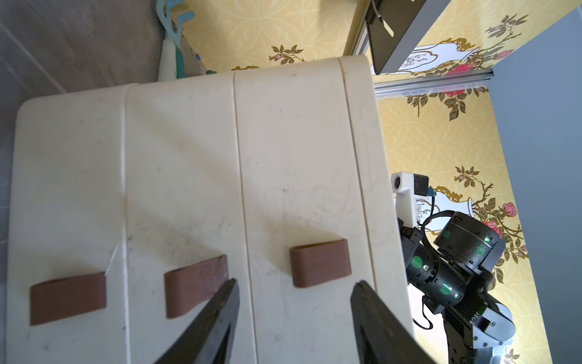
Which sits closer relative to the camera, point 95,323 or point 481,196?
point 95,323

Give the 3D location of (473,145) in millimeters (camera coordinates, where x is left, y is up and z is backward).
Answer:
(-641, 103, -719)

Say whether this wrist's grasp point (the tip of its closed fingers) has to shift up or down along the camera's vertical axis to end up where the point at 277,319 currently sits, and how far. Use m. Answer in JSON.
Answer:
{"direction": "down", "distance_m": 0.034}

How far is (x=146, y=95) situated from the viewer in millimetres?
143

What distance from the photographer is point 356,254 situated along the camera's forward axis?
0.430ft

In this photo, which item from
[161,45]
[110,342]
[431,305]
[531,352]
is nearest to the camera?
[110,342]

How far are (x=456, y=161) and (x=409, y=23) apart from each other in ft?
2.021

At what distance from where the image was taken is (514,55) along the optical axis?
0.650 m

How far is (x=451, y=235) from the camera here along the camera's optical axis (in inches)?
11.21

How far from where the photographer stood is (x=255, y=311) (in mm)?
127

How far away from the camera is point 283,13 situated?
41.8cm

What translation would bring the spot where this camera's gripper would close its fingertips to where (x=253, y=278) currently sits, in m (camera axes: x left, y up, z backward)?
(0.025, -0.011, -0.036)

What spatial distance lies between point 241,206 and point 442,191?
0.795 metres

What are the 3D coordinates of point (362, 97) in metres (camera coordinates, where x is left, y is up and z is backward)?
(-0.048, 0.050, -0.139)

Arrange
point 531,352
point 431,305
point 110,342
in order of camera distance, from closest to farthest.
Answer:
point 110,342 < point 431,305 < point 531,352

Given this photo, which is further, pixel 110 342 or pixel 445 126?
pixel 445 126

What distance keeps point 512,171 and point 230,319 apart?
38.95 inches

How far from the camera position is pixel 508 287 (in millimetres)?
660

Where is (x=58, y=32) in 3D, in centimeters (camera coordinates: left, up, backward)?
(20.1, 11.6, -17.4)

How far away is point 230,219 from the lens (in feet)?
0.448

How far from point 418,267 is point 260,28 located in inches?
20.01

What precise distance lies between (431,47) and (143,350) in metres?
0.804

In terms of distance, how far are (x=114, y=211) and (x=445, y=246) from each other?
372 mm

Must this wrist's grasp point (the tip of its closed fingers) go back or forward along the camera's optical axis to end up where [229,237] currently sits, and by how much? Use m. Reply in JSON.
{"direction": "forward", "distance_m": 0.039}

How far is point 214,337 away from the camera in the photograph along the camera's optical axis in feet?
0.216

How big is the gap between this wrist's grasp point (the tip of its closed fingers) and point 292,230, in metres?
0.044
